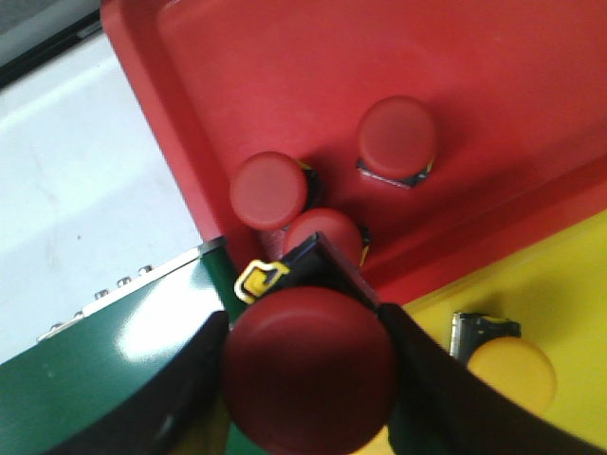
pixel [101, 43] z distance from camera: 33 centimeters
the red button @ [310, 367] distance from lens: 9 centimeters
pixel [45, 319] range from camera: 33 centimeters
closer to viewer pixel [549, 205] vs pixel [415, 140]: pixel [415, 140]
